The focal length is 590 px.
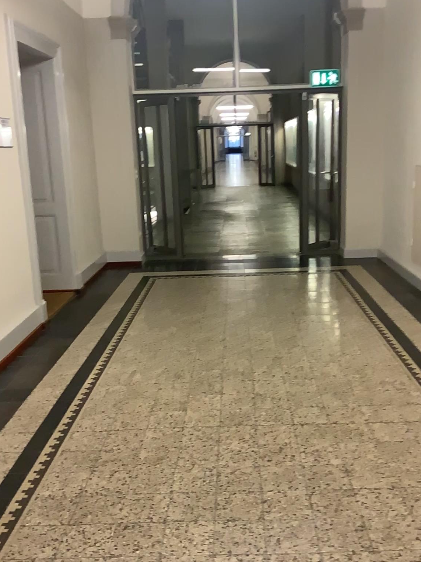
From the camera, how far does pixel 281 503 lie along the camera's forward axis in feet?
8.26

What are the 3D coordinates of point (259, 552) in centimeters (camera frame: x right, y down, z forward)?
(18, 102, 223)

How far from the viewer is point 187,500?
256 cm

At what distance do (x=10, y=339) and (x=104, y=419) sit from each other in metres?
1.40

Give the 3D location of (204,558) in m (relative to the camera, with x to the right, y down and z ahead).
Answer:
(-0.02, 1.03, 2.22)

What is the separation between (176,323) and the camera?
5.00 m

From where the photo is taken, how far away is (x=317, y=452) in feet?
9.47

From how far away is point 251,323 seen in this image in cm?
492

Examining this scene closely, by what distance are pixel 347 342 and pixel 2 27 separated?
3467 mm

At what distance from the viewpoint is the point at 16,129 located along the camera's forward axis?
4.54 m

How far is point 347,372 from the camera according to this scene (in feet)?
12.5

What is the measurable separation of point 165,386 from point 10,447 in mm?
1029

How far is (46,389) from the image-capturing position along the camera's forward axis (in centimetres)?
376

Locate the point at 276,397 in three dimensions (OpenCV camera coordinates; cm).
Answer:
(39, 70, 353)

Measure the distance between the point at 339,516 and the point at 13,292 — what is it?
9.71 ft

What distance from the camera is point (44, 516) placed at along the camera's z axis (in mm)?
2503

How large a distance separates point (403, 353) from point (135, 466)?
7.03 ft
